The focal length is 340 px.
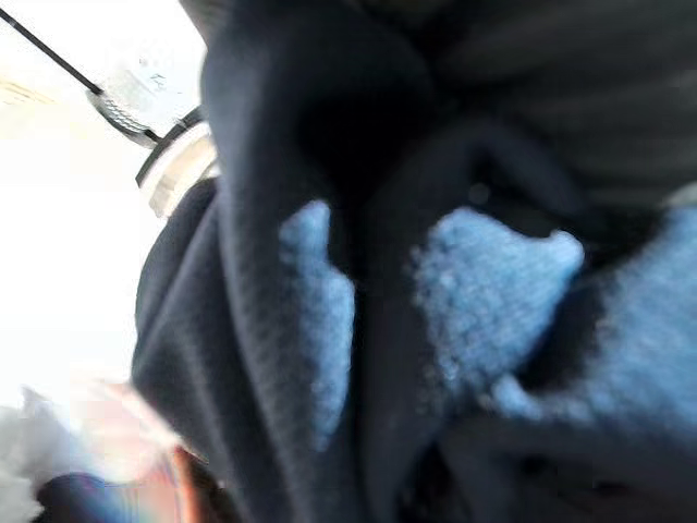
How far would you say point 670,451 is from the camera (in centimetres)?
5.4

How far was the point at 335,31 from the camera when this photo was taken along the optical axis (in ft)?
0.210

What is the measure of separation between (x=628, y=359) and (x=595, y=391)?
10 millimetres

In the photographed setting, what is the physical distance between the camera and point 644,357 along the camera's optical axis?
47 millimetres

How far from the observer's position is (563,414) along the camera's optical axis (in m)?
0.056

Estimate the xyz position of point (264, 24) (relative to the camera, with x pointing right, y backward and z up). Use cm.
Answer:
(-1.8, -6.5, 4.9)

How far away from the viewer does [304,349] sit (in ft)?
0.199

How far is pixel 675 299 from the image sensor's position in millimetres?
46

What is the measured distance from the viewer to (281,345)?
0.201 feet

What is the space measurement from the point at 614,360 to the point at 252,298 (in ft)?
0.196

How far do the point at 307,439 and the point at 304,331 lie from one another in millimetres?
18

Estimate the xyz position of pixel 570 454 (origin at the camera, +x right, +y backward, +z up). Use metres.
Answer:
(0.035, -0.056, -0.029)

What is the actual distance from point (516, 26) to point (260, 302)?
67mm

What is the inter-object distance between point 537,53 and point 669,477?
0.247ft

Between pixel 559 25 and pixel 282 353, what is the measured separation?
7.0 centimetres

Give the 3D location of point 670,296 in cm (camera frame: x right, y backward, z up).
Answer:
(4.2, -4.6, -0.2)

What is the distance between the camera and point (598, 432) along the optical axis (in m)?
0.056

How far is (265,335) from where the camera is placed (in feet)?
0.203
